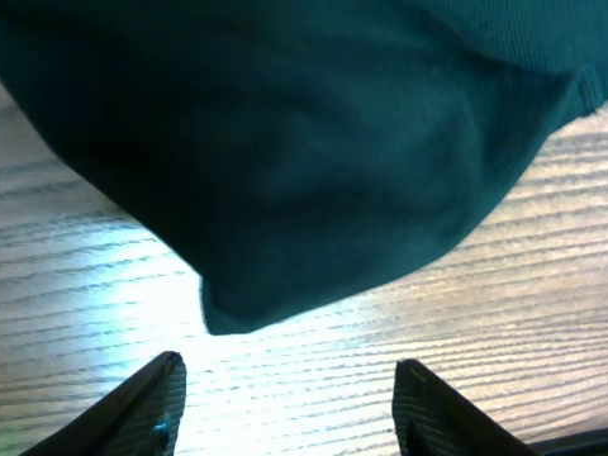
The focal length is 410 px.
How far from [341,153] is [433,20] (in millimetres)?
39

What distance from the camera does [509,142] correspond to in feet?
0.384

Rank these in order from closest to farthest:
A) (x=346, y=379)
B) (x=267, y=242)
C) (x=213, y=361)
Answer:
(x=267, y=242) → (x=213, y=361) → (x=346, y=379)

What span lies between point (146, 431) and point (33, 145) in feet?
0.253

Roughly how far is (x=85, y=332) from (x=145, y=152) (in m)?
0.069

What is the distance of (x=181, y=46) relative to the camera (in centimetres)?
8.6

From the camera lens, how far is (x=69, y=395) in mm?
137

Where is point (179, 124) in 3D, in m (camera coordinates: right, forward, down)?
(-0.029, 0.094, -0.024)

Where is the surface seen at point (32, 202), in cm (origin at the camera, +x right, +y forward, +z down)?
(-7.3, 10.8, -0.7)

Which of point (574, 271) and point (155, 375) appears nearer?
point (155, 375)

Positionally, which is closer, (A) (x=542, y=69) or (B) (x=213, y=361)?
(A) (x=542, y=69)

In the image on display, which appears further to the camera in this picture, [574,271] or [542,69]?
[574,271]

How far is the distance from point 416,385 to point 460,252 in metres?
0.090

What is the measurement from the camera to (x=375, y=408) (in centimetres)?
18.5

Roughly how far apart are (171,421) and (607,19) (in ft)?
0.509

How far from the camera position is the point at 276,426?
17.2cm

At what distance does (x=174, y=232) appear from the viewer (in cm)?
10.0

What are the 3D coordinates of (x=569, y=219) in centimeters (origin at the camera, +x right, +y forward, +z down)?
(10.7, 16.7, -0.3)

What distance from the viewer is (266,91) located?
0.093 metres

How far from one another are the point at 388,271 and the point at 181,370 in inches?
2.33

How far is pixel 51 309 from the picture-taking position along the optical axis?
123mm

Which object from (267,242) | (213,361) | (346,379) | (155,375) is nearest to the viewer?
(155,375)

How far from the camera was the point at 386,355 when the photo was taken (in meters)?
0.172
